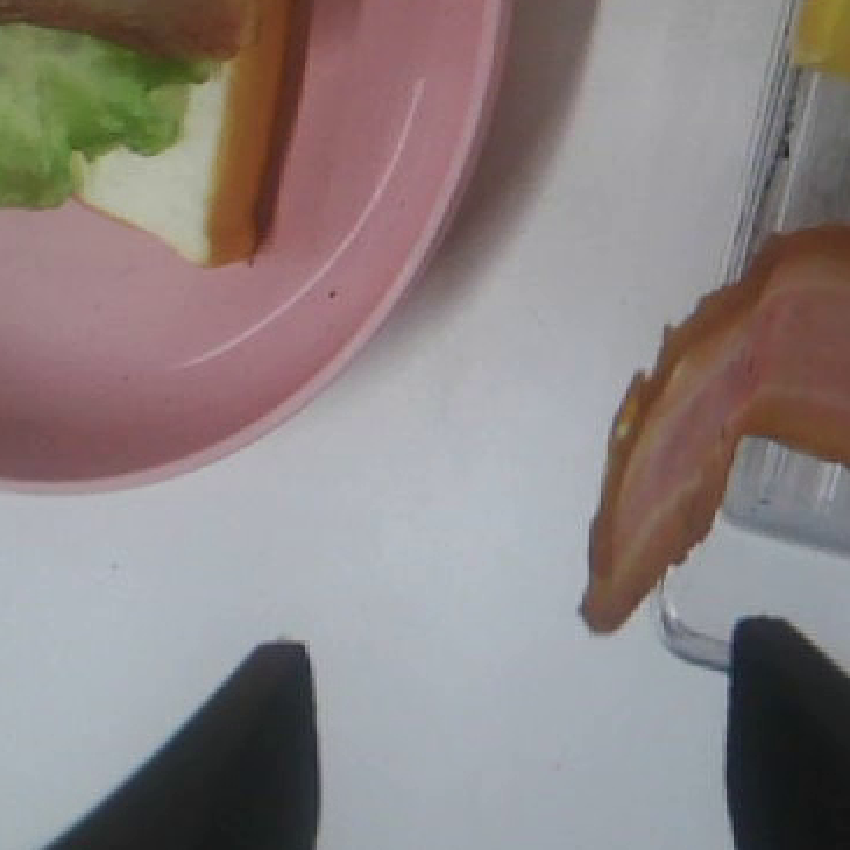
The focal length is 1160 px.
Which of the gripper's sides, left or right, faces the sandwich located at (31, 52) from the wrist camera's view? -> left
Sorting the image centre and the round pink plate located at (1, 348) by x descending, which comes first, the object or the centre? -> the centre
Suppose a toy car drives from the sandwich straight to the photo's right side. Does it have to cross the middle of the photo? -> yes
